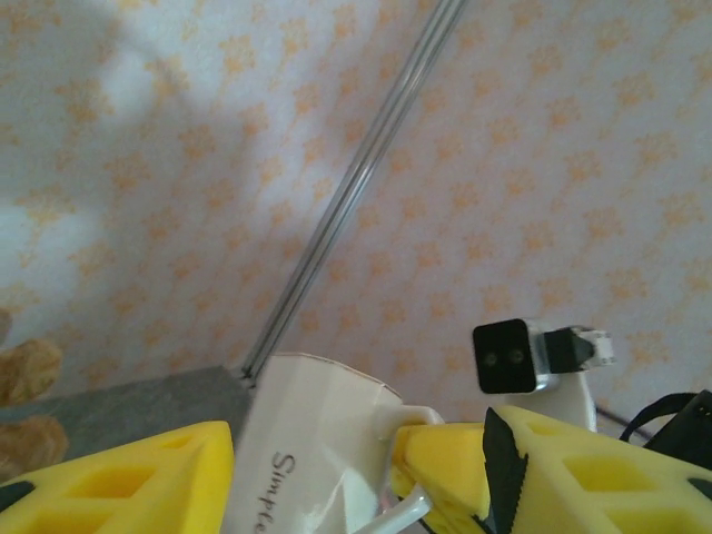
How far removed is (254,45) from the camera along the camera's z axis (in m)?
0.558

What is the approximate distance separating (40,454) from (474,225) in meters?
0.663

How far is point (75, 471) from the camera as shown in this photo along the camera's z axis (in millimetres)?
69

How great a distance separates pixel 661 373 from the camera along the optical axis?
0.609 metres

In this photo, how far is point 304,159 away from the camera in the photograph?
74.3 centimetres

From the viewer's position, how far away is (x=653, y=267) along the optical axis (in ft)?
2.031

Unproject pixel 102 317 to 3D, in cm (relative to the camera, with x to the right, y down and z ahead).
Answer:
(-34.9, 7.0, 61.2)

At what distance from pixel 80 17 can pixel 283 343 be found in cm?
67.9

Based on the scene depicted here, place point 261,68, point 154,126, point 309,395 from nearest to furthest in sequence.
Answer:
point 309,395 → point 154,126 → point 261,68

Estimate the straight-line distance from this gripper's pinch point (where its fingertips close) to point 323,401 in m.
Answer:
0.115

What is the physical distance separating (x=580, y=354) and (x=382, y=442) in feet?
0.379

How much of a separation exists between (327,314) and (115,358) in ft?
1.281

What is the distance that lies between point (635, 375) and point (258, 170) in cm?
63.6

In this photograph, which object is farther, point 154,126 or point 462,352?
point 462,352

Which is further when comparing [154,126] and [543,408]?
[154,126]

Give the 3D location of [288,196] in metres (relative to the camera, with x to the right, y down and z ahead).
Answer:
(-0.108, -0.125, 0.766)

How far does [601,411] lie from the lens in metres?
0.640

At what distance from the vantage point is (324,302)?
900mm

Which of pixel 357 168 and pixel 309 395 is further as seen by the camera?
pixel 357 168

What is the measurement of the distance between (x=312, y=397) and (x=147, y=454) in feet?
0.448

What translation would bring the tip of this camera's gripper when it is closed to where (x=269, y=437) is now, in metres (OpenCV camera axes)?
(-0.038, 0.043, 0.105)

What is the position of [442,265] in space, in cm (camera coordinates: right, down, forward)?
(16.2, -0.5, 77.6)

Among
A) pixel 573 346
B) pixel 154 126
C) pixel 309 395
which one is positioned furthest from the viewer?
pixel 154 126

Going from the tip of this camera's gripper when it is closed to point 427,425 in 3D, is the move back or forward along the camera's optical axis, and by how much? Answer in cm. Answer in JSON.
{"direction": "forward", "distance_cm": 9.1}

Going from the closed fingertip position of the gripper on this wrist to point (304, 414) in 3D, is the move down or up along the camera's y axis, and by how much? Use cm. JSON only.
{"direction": "down", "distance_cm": 3.3}

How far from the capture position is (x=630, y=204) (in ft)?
2.087

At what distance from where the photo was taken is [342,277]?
34.65 inches
